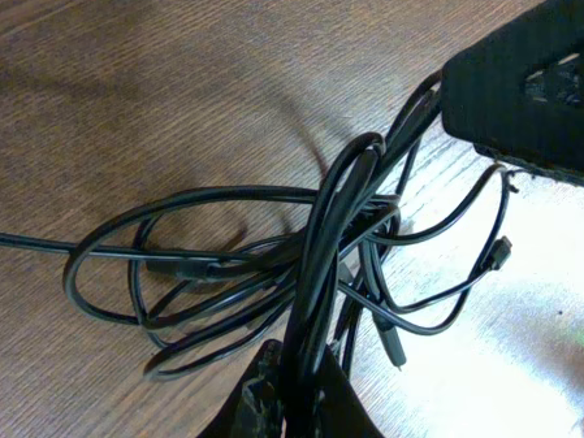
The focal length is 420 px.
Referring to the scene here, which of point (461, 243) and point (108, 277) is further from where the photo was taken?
point (461, 243)

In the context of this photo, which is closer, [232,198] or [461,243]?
[232,198]

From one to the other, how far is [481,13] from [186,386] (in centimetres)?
26.6

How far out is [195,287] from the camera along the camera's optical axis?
0.609 feet

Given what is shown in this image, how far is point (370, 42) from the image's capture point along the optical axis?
21.6 cm

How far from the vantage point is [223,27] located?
0.590 feet

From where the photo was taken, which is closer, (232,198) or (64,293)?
(64,293)

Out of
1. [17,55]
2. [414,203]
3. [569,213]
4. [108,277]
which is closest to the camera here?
[17,55]

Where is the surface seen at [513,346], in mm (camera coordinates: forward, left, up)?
(302, -161, -93)

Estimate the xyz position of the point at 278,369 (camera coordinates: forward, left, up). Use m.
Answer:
(0.079, 0.002, -0.028)

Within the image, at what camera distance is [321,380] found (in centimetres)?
7.5

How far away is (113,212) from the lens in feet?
0.55

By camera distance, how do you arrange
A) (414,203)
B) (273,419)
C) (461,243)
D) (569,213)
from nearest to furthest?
(273,419) → (414,203) → (461,243) → (569,213)

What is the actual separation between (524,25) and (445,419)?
0.883 feet

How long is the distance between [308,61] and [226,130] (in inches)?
2.11

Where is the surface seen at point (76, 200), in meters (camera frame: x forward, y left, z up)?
(0.161, 0.081, 0.007)

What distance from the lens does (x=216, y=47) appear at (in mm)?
179

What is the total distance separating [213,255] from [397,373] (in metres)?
0.14

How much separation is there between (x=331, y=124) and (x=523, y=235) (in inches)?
7.00

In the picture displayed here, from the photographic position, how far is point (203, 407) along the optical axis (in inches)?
7.66

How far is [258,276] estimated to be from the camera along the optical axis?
185 millimetres

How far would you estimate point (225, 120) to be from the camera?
18.5 cm

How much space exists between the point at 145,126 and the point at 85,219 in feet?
0.14
